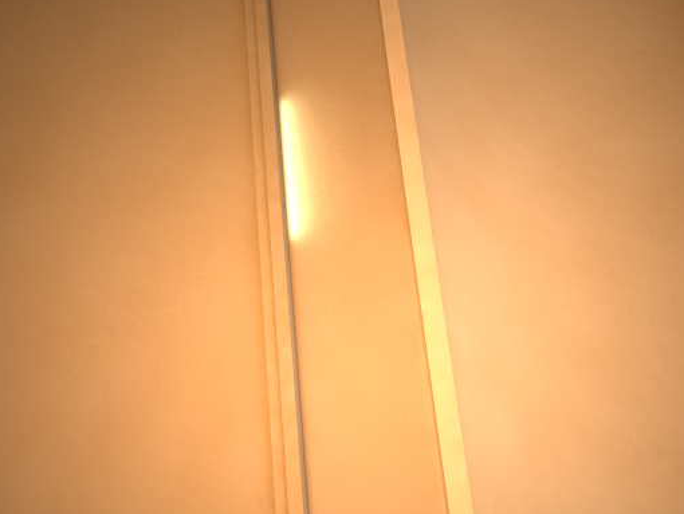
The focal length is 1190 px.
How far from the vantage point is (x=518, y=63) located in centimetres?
206

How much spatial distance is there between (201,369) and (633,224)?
0.74m

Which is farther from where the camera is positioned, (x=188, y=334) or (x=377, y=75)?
(x=377, y=75)

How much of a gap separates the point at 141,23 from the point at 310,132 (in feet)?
1.52

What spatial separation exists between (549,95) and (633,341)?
48 cm

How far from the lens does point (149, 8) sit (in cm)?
212

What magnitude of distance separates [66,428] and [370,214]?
53cm

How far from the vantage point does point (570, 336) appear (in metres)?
1.75

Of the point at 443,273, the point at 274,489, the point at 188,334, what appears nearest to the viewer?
the point at 274,489

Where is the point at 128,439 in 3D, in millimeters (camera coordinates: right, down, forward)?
(-301, 256, 1656)

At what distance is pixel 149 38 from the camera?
208cm

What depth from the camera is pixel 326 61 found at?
1.89m

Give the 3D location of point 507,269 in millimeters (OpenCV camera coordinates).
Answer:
(244, 19, 1759)

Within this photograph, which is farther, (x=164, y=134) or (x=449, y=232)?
(x=164, y=134)

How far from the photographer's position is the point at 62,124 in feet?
6.68

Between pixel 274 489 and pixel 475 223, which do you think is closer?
pixel 274 489

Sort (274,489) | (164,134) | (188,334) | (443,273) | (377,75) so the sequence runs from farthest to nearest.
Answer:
(164,134) > (377,75) > (188,334) > (443,273) > (274,489)

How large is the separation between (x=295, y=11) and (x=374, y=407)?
0.75 m

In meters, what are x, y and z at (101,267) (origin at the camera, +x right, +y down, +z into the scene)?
(-0.37, 0.02, 1.84)

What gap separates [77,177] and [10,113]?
0.73 ft

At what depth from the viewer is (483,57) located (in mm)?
2026

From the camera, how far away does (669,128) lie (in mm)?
2021

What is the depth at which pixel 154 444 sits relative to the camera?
1636 millimetres
